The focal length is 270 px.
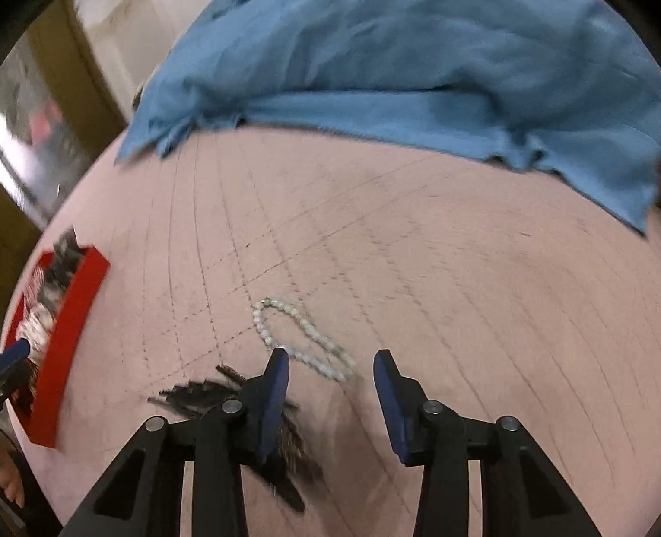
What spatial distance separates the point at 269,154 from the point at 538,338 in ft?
1.042

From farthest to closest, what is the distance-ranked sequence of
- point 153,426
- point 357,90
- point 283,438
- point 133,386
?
1. point 357,90
2. point 133,386
3. point 283,438
4. point 153,426

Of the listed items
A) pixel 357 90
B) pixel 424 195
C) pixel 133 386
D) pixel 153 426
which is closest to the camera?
pixel 153 426

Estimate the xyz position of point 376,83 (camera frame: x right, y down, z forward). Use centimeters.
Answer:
(5.8, -23.5, 27.1)

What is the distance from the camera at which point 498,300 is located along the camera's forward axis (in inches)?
6.00

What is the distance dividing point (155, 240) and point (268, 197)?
0.130 meters

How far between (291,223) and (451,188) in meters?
0.146

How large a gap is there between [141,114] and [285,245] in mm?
527

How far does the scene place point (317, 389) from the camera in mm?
141

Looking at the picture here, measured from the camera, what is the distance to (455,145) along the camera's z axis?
25.0 cm

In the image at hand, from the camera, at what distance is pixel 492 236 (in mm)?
181

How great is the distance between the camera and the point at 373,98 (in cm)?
28.1

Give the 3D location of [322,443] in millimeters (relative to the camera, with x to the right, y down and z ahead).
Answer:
(-4, 96, 123)

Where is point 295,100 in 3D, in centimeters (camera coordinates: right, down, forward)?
(-4.8, -23.8, 31.7)

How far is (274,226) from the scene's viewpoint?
216 millimetres

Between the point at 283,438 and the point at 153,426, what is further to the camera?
the point at 283,438

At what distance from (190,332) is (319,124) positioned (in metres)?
0.278

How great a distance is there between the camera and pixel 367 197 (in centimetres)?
22.0

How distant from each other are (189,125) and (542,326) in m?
0.539

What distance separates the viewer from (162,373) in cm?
15.4

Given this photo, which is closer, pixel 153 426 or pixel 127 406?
pixel 153 426

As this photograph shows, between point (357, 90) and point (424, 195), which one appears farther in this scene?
point (357, 90)

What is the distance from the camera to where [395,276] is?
0.175 m
